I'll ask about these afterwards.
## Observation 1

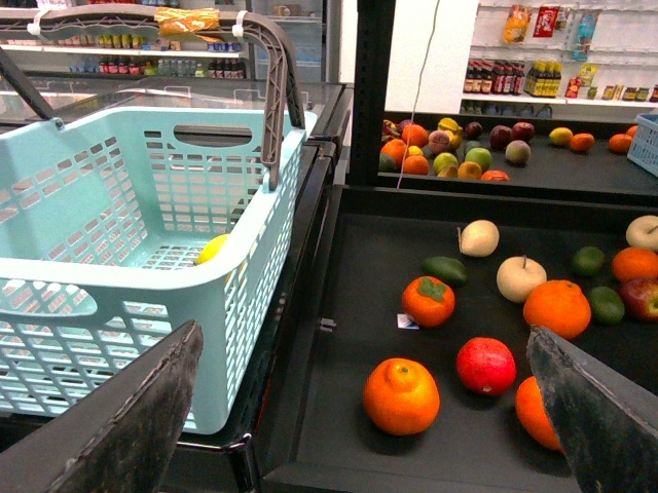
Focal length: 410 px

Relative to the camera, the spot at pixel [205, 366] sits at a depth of 0.28 m.
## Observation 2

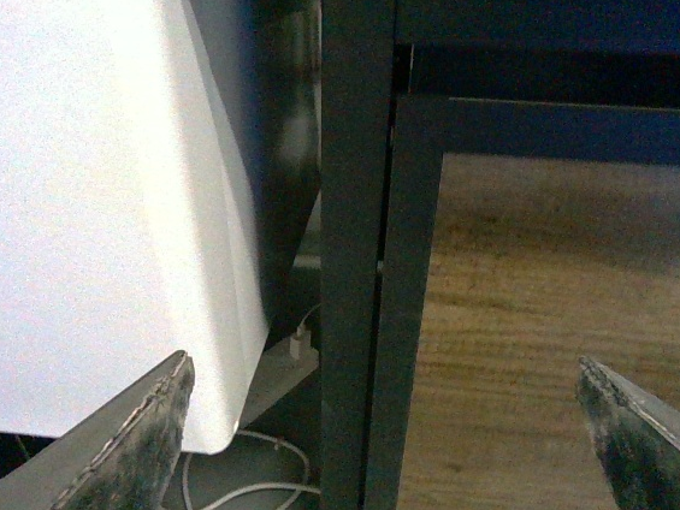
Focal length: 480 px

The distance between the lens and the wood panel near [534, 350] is 0.32 m.
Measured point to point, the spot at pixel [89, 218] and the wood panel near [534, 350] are 0.28 m apart.
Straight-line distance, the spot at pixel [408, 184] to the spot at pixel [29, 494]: 0.23 m.
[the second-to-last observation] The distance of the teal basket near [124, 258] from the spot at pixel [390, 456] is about 0.42 m.
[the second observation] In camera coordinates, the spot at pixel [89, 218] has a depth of 0.24 m.
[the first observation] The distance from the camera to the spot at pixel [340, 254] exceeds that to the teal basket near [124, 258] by 0.34 m.
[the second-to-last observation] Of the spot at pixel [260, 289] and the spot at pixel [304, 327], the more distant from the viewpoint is the spot at pixel [304, 327].
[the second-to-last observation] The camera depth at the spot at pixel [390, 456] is 0.49 m.
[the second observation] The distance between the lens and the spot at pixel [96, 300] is 0.26 m.
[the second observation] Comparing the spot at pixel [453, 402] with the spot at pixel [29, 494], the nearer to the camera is the spot at pixel [29, 494].
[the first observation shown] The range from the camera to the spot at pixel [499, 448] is 0.50 m.
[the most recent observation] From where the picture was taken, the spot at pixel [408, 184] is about 0.26 m away.
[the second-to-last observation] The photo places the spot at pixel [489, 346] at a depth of 0.57 m.
